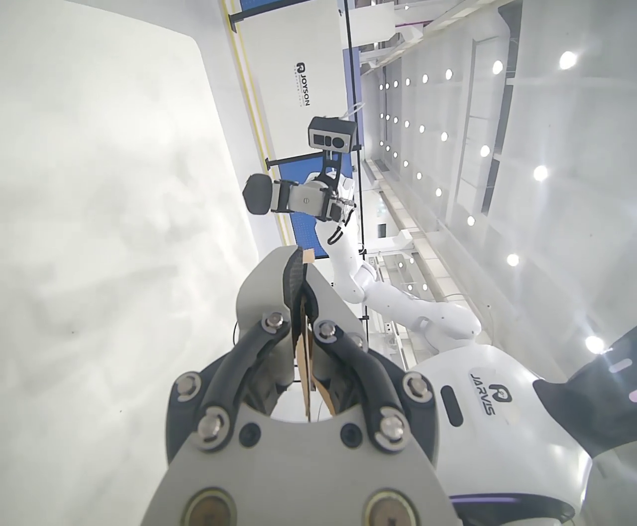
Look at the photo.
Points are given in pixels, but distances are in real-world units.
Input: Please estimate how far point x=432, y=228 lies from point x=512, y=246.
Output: 214 centimetres
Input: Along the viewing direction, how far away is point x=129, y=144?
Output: 31 centimetres
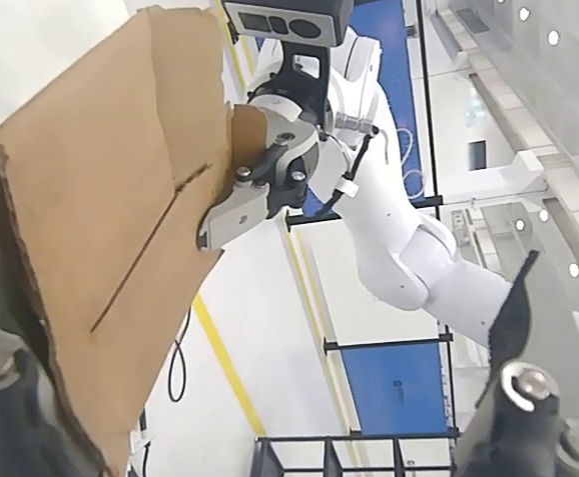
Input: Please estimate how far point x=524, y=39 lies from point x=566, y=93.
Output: 108 centimetres
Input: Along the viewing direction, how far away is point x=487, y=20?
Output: 676 centimetres
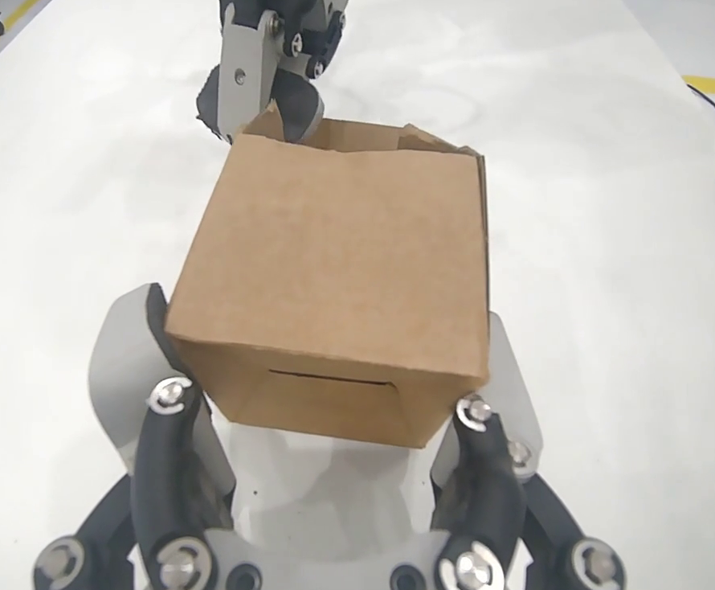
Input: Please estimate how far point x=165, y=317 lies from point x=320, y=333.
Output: 4 centimetres
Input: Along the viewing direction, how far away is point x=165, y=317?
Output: 9 centimetres
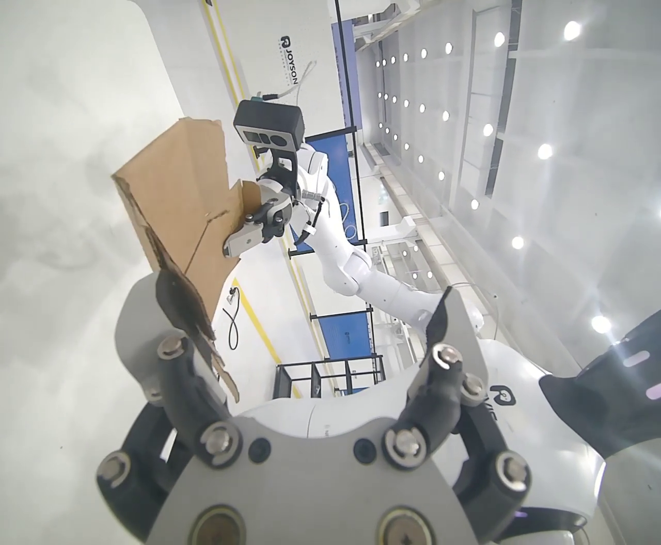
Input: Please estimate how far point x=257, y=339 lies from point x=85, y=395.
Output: 202 centimetres
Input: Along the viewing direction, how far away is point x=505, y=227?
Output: 448 centimetres
